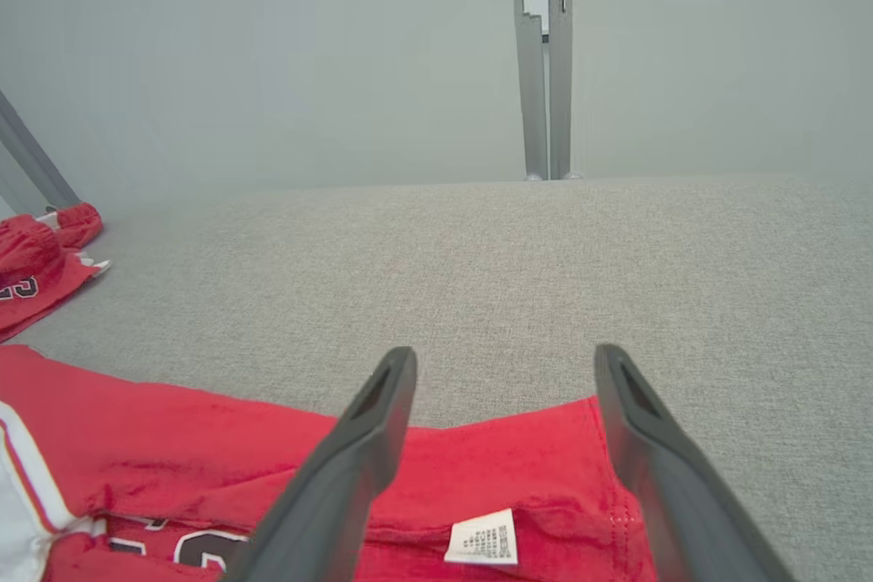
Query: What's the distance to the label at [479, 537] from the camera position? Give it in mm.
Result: 174
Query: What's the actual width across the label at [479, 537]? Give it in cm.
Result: 2.6
